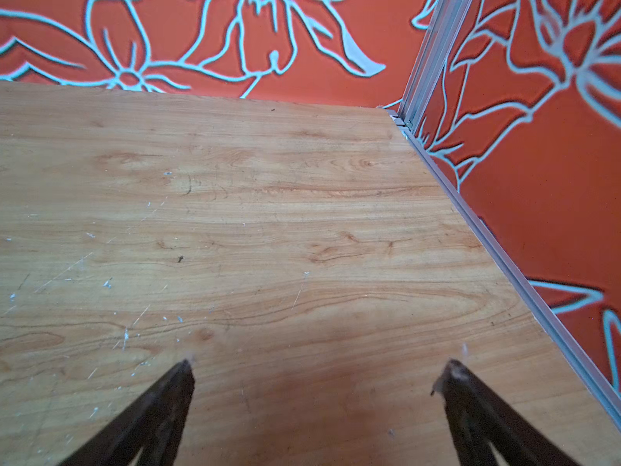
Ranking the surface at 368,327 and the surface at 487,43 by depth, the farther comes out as the surface at 487,43.
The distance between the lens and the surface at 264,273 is 20.9 cm.
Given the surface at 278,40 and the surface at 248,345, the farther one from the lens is the surface at 278,40.
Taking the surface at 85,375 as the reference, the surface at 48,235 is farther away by 5.3 cm.
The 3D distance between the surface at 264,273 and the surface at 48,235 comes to 16.6 cm.
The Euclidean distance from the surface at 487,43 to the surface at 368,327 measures 38.9 cm.
